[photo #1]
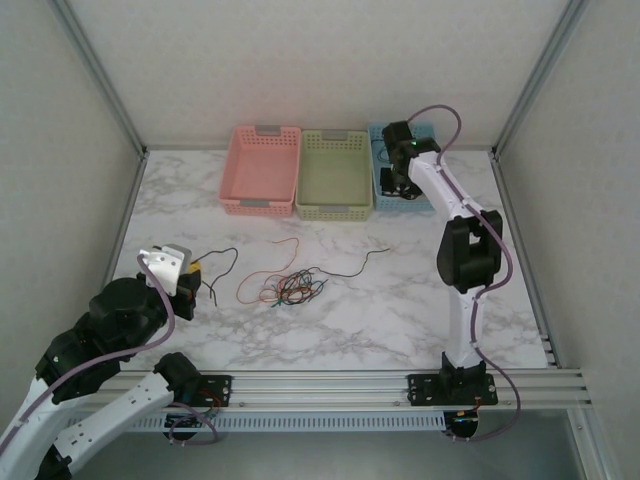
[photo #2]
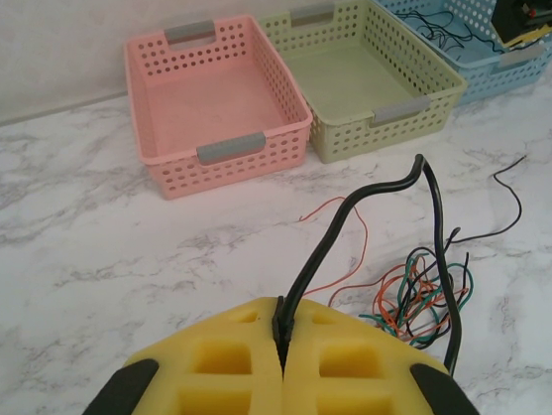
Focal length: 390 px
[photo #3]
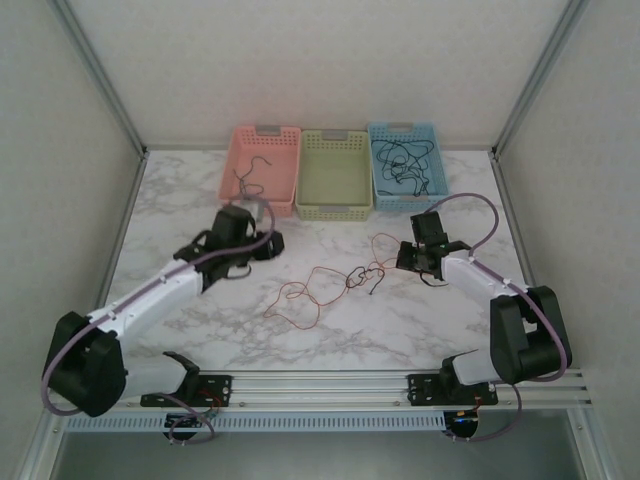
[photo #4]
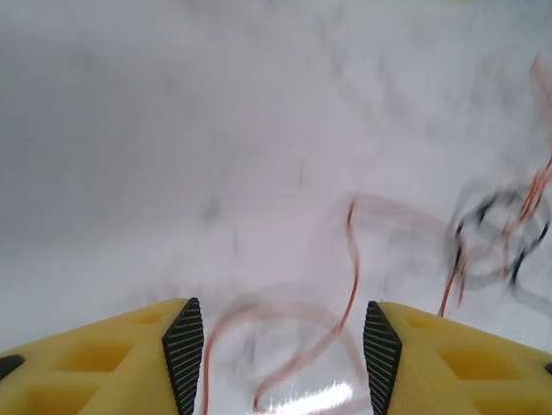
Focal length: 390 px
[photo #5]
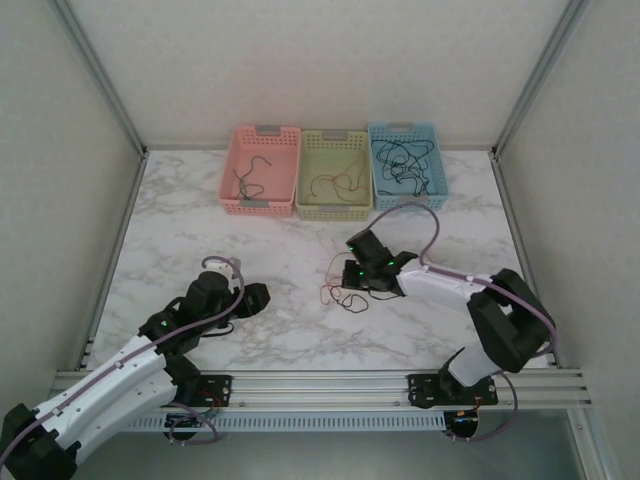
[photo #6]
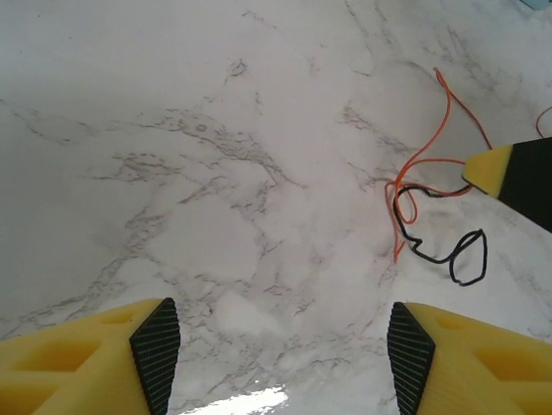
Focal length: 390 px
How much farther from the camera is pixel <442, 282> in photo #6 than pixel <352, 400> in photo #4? 0.074 m
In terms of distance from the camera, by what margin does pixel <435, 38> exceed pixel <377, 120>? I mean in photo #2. 0.236 m
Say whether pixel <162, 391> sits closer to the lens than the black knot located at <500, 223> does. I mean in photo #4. Yes
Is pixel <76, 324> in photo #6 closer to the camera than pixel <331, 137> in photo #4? Yes
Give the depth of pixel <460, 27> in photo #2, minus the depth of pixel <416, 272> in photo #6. 0.448 m
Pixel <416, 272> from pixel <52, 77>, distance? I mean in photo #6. 0.253 m
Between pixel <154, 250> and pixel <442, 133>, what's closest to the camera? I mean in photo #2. Pixel <154, 250>
